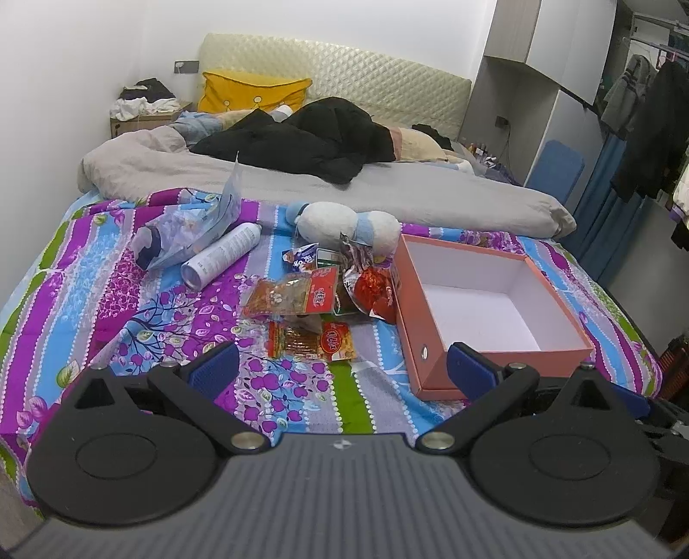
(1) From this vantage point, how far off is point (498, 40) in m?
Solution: 1.58m
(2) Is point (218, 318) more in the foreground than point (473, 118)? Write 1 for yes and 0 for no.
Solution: 1
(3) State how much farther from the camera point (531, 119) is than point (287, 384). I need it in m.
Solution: 1.40m
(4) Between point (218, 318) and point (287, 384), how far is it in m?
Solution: 0.17m
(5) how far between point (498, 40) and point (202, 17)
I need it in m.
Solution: 1.95m
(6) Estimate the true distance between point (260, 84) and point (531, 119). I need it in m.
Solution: 1.84m
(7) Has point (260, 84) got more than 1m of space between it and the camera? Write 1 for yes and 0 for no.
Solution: 1
